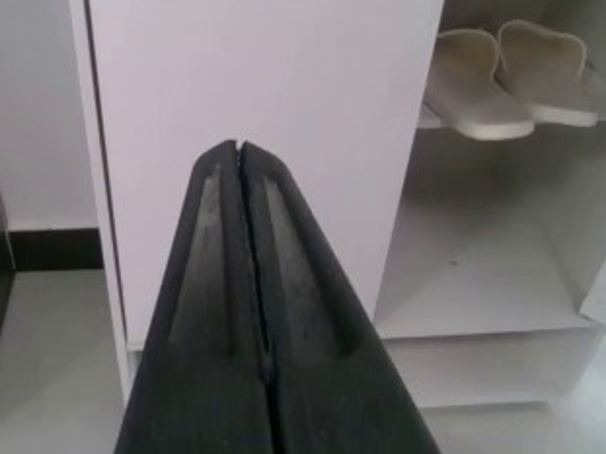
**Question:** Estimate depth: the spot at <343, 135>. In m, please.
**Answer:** From where the picture was taken, the spot at <343, 135> is about 0.51 metres away.

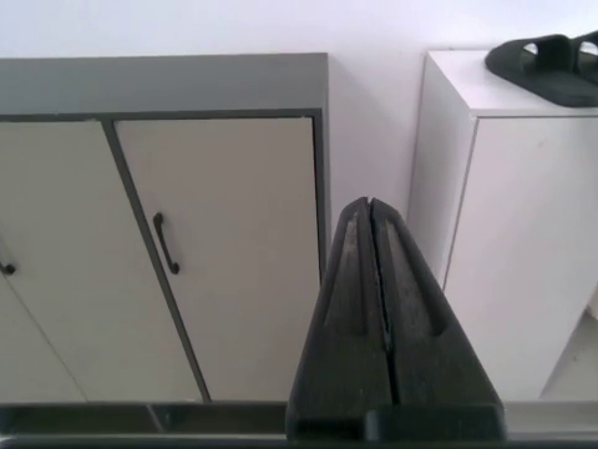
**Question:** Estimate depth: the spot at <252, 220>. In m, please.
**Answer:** From where the picture was taken, the spot at <252, 220> is about 0.56 metres away.

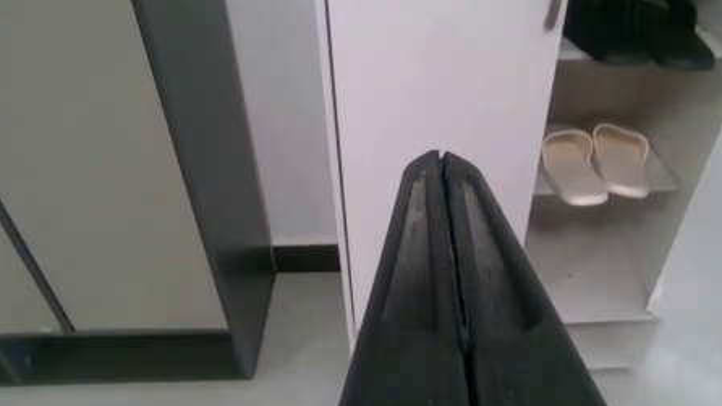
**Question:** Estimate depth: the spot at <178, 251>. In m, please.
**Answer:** From where the picture was taken, the spot at <178, 251> is about 0.73 metres away.

